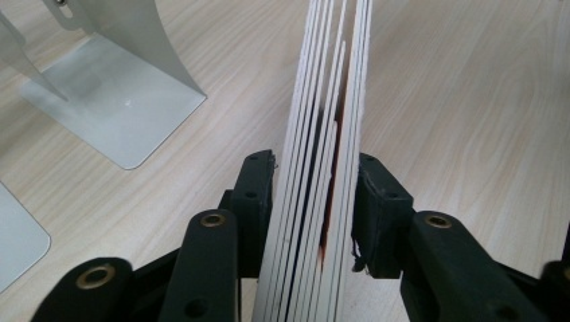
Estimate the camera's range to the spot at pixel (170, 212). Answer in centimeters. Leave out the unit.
19.5
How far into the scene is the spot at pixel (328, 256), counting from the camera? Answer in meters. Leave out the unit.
0.075
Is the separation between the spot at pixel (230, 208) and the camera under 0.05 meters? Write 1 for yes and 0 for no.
0
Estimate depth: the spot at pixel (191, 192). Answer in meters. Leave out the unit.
0.202
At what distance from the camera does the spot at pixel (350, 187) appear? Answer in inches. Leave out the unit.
3.3
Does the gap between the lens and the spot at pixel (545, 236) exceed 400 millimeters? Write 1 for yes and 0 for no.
0
